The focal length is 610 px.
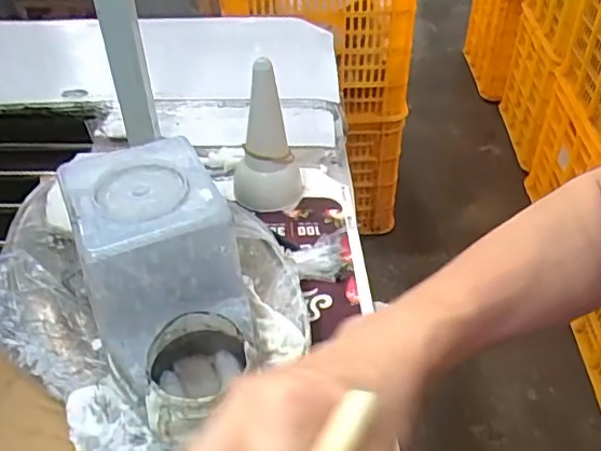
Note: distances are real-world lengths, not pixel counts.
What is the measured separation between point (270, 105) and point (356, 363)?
1.242 ft

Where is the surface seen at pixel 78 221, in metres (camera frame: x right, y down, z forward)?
(-0.140, -0.002, 0.382)

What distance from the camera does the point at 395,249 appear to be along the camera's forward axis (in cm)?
180.4

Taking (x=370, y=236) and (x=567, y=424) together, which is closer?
(x=567, y=424)

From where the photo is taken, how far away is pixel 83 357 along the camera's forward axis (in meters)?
0.46

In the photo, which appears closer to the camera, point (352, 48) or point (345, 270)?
point (345, 270)

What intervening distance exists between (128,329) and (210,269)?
6.8 centimetres

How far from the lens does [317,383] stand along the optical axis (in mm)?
226

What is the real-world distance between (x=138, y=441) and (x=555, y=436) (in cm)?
110.6

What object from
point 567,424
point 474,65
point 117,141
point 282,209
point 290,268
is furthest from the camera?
point 474,65

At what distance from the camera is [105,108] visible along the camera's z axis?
772 millimetres

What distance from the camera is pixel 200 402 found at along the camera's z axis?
0.36m

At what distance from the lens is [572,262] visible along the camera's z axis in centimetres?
34.0

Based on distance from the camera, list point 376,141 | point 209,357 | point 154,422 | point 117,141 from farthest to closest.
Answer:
point 376,141
point 117,141
point 209,357
point 154,422

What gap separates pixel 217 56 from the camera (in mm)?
1027

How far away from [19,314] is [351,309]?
0.27 meters

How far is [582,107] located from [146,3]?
3.420ft

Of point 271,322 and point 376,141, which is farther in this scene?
point 376,141

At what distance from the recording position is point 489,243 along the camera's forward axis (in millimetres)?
356

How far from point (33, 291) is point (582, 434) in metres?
1.18

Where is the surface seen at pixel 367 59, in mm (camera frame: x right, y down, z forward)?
(146, -362, 1326)

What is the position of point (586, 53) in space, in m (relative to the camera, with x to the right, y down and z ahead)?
(0.672, -0.405, 1.426)

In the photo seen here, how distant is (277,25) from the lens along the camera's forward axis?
3.060 ft
